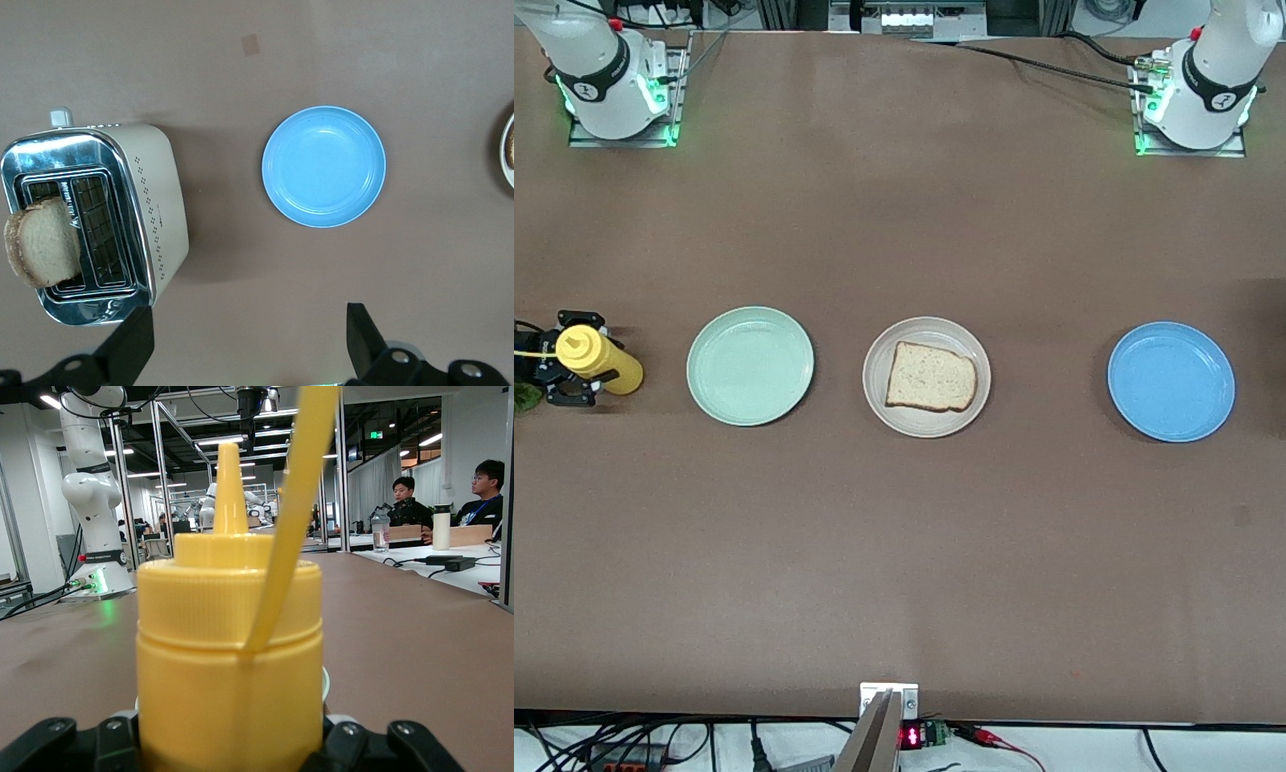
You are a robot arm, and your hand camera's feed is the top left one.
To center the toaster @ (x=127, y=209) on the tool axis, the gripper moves 6 inches to the left and 1 inch up.
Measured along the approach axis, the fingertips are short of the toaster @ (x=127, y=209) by 9 inches.
